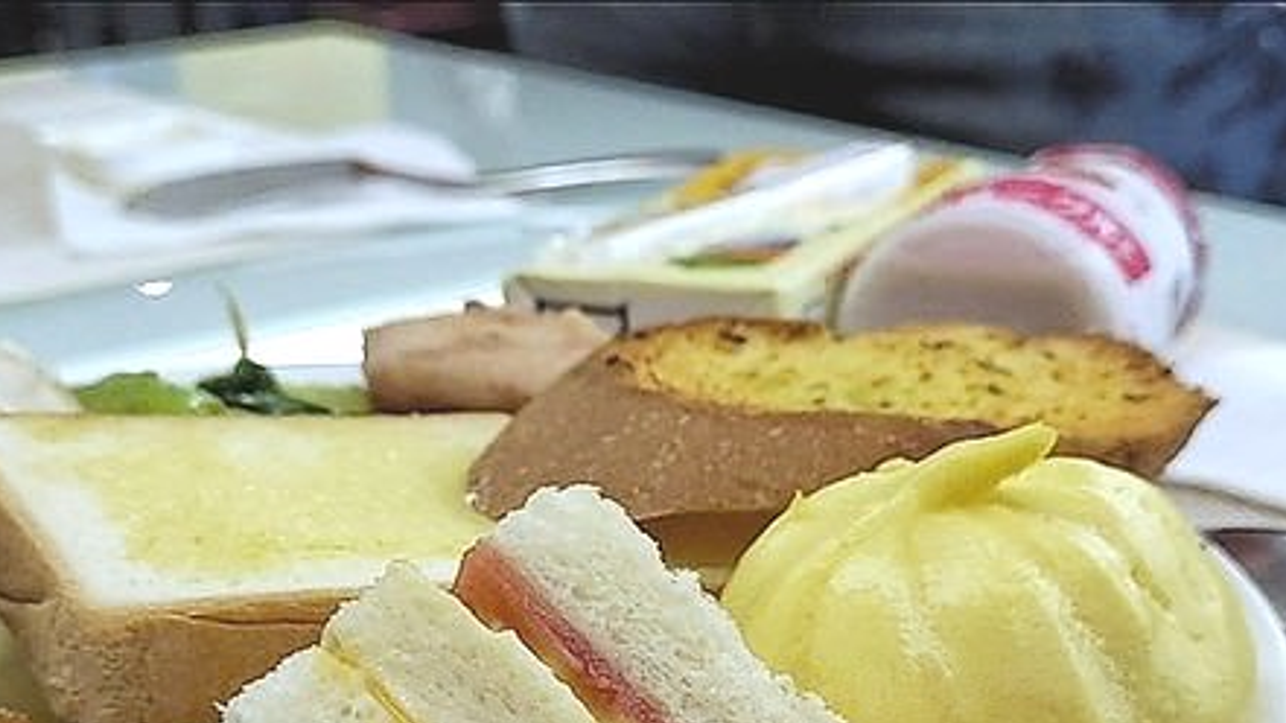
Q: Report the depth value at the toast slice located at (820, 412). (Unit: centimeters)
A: 44.8 centimeters, roughly.
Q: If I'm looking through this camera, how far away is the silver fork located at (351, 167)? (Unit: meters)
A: Looks like 0.723 meters.
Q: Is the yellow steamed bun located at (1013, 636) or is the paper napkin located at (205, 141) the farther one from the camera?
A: The paper napkin, I'd say.
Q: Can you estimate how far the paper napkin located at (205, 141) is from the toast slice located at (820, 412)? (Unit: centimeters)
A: approx 34.9 centimeters
